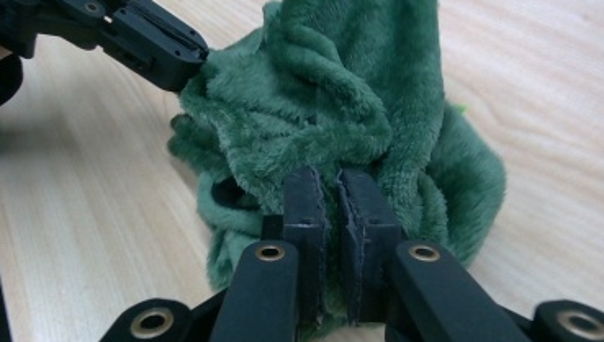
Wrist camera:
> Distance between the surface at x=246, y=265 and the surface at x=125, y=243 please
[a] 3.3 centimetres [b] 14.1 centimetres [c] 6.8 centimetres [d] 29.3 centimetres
[b] 14.1 centimetres
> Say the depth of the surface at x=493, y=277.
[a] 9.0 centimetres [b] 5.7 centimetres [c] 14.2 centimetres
[c] 14.2 centimetres
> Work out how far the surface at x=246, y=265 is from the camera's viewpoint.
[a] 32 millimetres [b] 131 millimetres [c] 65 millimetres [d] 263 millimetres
[c] 65 millimetres
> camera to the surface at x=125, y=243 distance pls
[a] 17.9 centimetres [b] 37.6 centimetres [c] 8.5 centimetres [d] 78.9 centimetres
[a] 17.9 centimetres
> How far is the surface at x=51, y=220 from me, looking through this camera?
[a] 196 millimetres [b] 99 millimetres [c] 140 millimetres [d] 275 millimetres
[a] 196 millimetres
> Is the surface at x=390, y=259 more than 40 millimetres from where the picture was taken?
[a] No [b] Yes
[b] Yes
